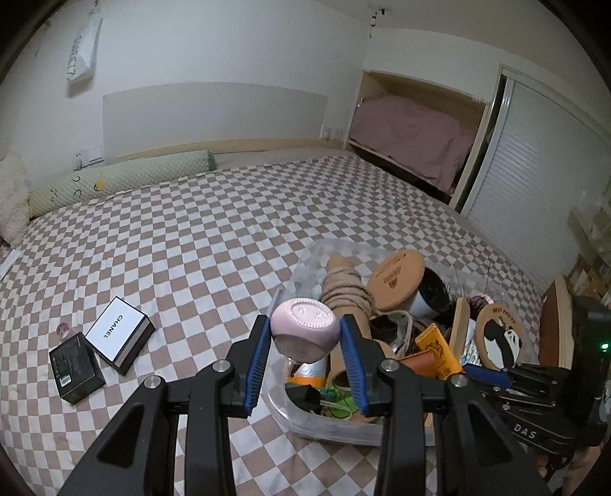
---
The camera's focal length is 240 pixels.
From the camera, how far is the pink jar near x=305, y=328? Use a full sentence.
The distance from the camera to the pink jar near x=305, y=328 is 101 millimeters.
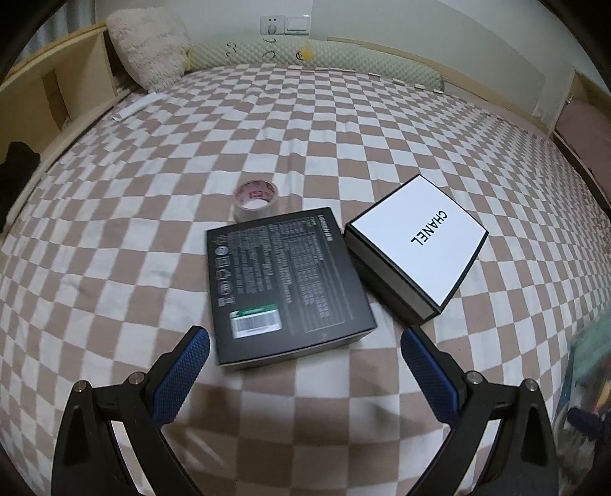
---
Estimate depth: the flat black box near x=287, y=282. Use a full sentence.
The depth at the flat black box near x=287, y=282 is 147 millimeters.
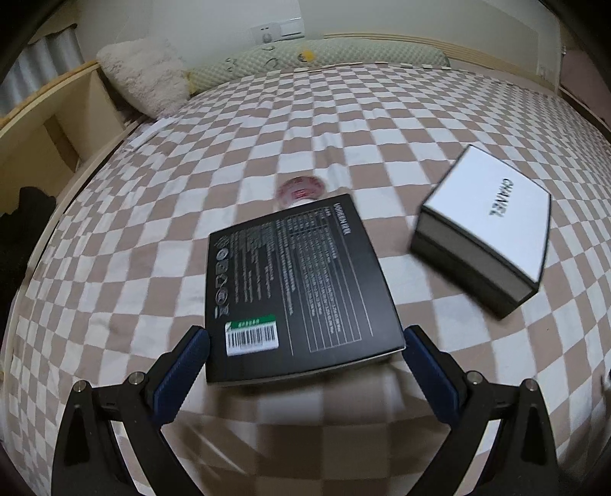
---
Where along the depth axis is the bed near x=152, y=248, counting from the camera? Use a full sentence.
The estimated depth of the bed near x=152, y=248 from the camera is 205 millimeters.
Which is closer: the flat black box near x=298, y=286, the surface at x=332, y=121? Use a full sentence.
From the camera's viewpoint, the closer of the flat black box near x=298, y=286 and the surface at x=332, y=121 is the flat black box near x=298, y=286.
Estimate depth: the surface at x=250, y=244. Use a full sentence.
The surface at x=250, y=244 has a depth from the camera of 143 millimeters.
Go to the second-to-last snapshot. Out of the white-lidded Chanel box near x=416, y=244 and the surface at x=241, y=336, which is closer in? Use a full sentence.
Looking at the white-lidded Chanel box near x=416, y=244 and the surface at x=241, y=336, the camera sits closer to the surface at x=241, y=336.
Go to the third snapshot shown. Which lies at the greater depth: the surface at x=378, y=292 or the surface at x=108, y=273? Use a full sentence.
Of the surface at x=378, y=292 and the surface at x=108, y=273, the more distant from the viewpoint is the surface at x=108, y=273.
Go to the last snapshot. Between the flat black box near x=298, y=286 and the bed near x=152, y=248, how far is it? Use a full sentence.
A straight line from the bed near x=152, y=248 to the flat black box near x=298, y=286 would be 174 millimeters long.
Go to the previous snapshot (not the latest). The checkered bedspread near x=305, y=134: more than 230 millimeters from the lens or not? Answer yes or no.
yes
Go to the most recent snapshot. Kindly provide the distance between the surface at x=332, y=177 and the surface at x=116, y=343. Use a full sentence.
Measured in 3D, the distance from the surface at x=332, y=177 to the surface at x=116, y=343 is 261 millimeters.
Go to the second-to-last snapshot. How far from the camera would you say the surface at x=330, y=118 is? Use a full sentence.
Seen from the camera, the surface at x=330, y=118 lies at a depth of 346 millimeters.
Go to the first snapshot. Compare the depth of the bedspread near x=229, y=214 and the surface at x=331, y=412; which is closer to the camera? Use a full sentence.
Of the bedspread near x=229, y=214 and the surface at x=331, y=412, the lower depth value goes to the surface at x=331, y=412.
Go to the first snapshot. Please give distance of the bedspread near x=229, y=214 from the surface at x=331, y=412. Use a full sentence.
Measured point to point, the bedspread near x=229, y=214 and the surface at x=331, y=412 are 631 millimeters apart.
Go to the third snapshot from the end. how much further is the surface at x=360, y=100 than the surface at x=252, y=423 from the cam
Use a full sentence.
Taking the surface at x=252, y=423 as the reference, the surface at x=360, y=100 is farther away by 926 millimeters.
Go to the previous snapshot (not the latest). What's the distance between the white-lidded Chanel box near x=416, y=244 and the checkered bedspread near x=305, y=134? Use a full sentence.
The vector from the white-lidded Chanel box near x=416, y=244 to the checkered bedspread near x=305, y=134 has a length of 246 millimeters.
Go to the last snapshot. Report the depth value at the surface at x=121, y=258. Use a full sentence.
Relative to the camera, the surface at x=121, y=258 sits at a depth of 203 millimeters.
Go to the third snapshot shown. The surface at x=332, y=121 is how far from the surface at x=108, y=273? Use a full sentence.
A string stretched from the surface at x=108, y=273 to the surface at x=332, y=121 would measure 351 millimeters.
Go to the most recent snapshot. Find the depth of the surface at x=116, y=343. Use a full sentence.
The distance between the lens and the surface at x=116, y=343 is 152 millimeters.
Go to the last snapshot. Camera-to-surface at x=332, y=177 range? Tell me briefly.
The depth at the surface at x=332, y=177 is 220 millimeters.
